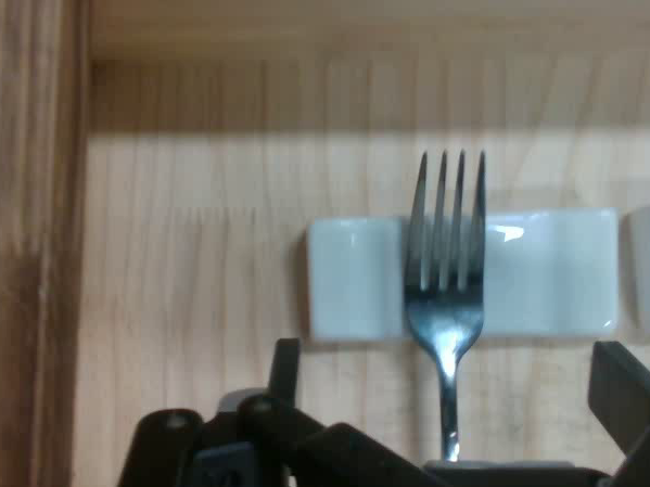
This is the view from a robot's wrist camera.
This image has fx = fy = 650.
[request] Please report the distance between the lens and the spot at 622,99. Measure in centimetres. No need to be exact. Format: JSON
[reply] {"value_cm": 25}
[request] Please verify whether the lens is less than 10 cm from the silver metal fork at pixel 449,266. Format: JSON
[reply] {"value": false}
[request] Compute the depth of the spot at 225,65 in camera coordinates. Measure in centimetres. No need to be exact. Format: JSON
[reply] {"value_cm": 26}
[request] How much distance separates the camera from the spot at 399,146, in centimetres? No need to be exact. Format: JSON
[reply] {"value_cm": 25}
